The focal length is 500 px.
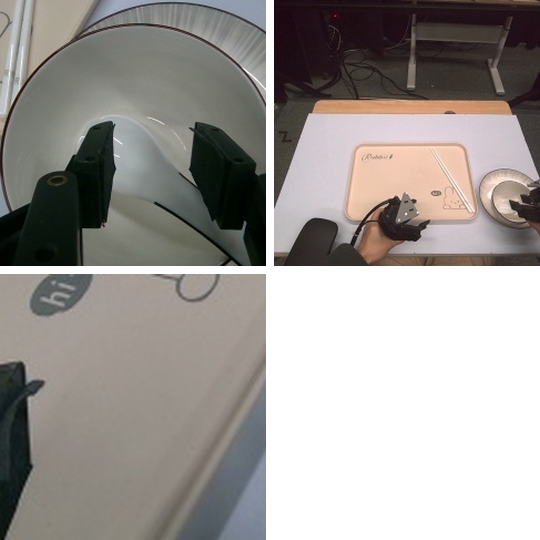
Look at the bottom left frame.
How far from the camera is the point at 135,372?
21.7 centimetres

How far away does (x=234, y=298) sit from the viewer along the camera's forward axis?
9.02 inches

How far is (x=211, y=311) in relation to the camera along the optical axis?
227mm

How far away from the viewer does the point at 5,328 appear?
227mm

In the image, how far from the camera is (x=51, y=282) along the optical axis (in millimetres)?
238

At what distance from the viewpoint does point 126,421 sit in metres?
0.207

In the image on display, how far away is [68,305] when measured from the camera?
9.14 inches
